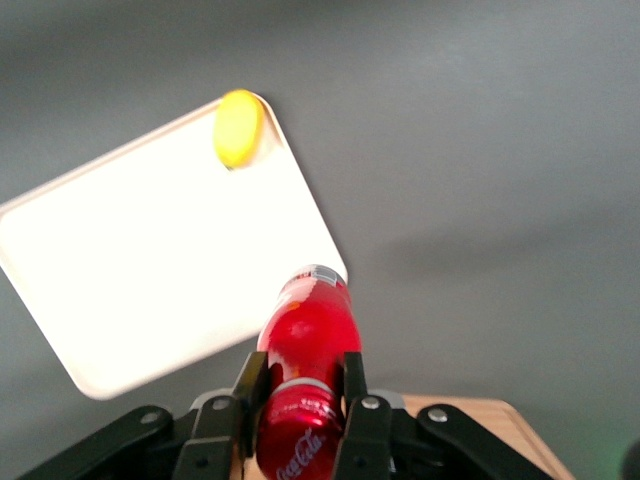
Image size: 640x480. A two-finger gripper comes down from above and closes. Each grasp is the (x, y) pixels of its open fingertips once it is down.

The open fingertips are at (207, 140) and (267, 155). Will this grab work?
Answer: Yes

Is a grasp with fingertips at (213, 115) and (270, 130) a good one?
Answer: Yes

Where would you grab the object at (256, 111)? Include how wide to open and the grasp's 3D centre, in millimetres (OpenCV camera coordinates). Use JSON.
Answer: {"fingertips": [[210, 126], [270, 138]], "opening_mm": 68, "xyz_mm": [-93, -120, 427]}

